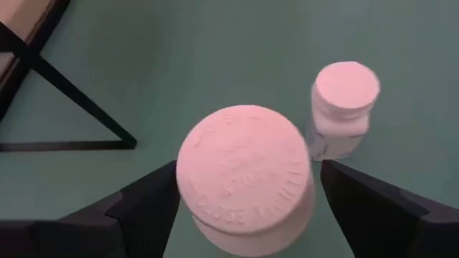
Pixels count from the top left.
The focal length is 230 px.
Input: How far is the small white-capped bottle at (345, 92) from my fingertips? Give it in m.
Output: Distance is 0.086 m.
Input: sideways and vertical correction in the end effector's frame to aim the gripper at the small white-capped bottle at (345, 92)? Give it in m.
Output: Shift 0.063 m to the right and 0.028 m up.
